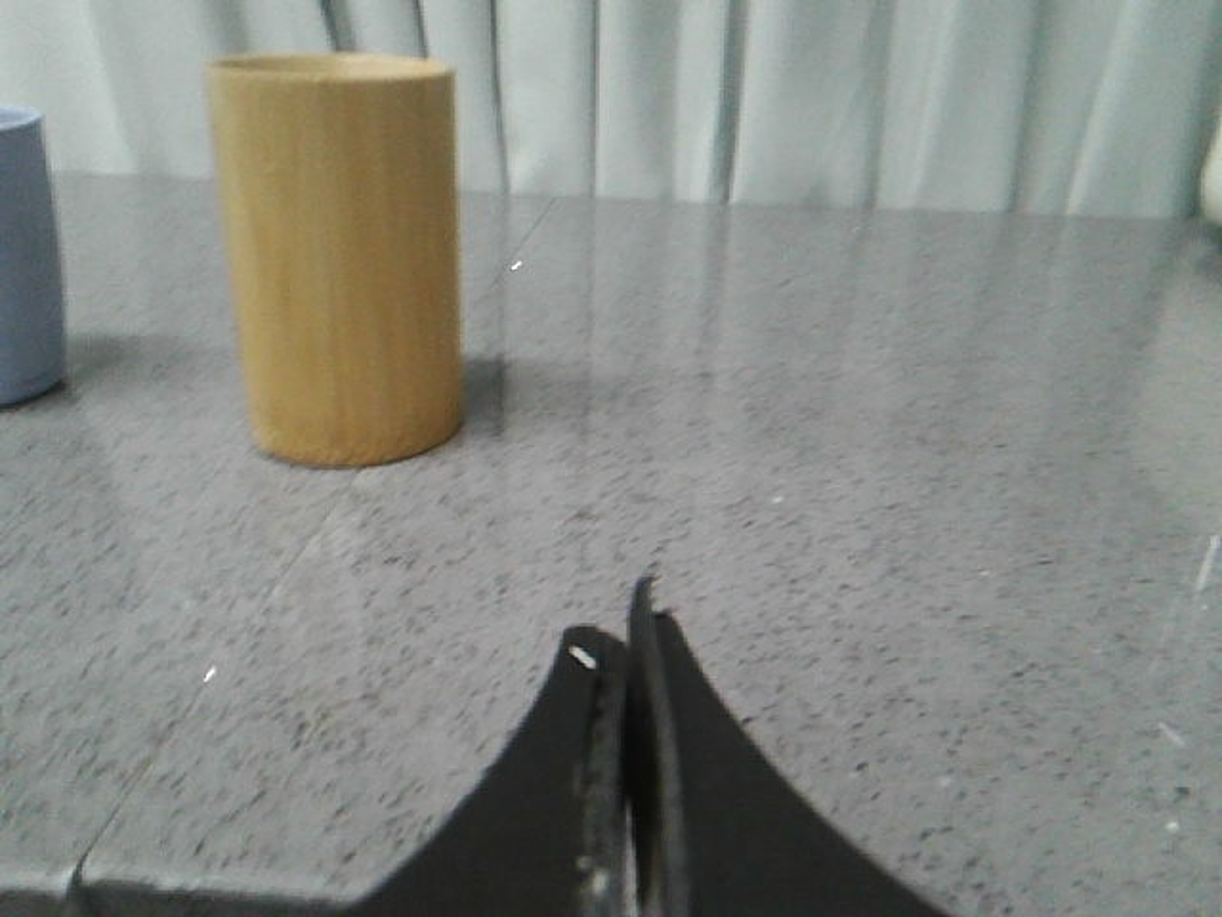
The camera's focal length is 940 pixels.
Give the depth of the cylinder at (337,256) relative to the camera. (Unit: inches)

12.0 in

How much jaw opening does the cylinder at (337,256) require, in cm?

7.7 cm

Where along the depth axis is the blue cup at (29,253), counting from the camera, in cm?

36.2 cm

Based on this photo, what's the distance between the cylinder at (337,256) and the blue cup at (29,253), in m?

0.145 m

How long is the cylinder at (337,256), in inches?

6.0 in

